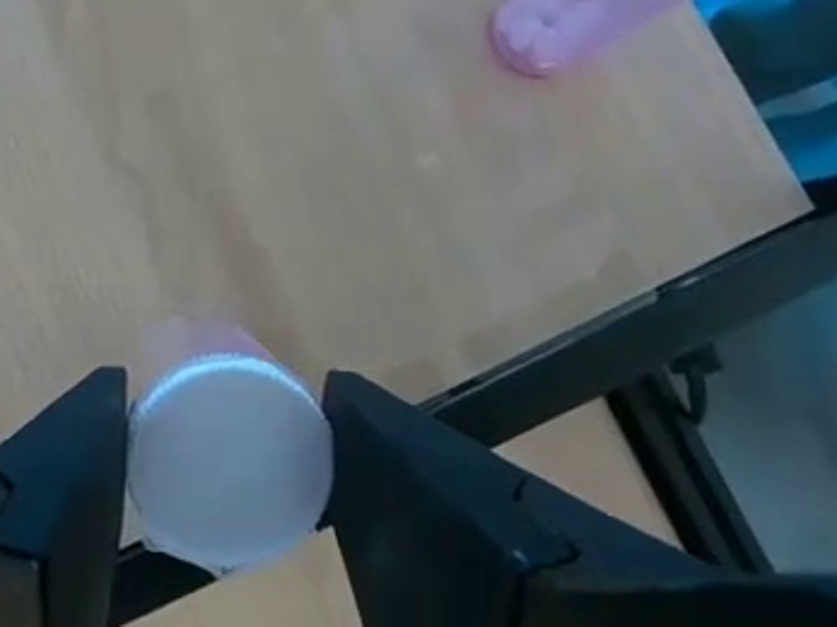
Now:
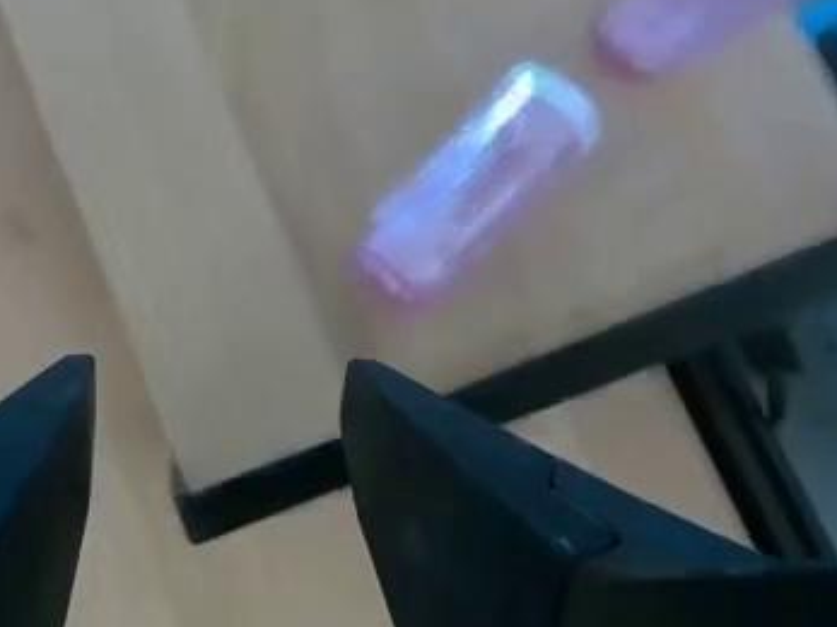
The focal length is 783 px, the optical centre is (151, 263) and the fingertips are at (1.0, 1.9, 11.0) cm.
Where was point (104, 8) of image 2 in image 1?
out of view
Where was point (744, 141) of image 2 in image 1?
[649, 142]
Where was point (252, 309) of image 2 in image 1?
[124, 344]
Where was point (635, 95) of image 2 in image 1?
[534, 94]
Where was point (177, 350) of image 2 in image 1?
[32, 387]
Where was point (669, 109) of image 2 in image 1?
[569, 110]
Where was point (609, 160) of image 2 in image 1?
[508, 166]
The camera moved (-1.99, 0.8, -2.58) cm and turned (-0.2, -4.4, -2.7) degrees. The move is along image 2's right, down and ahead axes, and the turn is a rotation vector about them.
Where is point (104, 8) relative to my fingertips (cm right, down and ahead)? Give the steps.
Match in image 1: out of view, so can't triangulate
Depth ~ 21.9 cm
Right of the camera = (x - centre x) * depth / focal length = (104 - 151) * 21.9 / 783 = -1.3 cm
Down from the camera = (y - centre y) * depth / focal length = (8 - 263) * 21.9 / 783 = -7.1 cm
From the fingertips = (right, down, depth) - fingertips = (-1.3, -7.1, 21.9) - (1.0, 1.9, 11.0) = (-2.3, -9.0, 10.9) cm
Between the fingers? no
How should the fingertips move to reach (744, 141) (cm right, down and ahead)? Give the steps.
Match in image 1: (649, 142)
Lens distortion: small
Without the rotation = (649, 142) rotated by (0.2, 4.4, 2.7) degrees = (744, 159)
Disparity in y = 159 - 141 = 18 px
Pixels from centre = 159 - 263 = -104 px
Depth = (focal length * move down - pixels from centre * move ahead) / disparity = (783 * 0.8 - (-104) * (-2.58)) / 18 = (626.4 - 268.32) / 18 = 358.08 / 18 = 19.9 cm
Right of the camera ~ 15.3 cm
Down from the camera ~ -3.2 cm
From the fingertips = (right, down, depth) - fingertips = (15.3, -3.2, 19.9) - (1.0, 1.9, 11.0) = (14.3, -5.1, 8.9) cm
Between the fingers? no
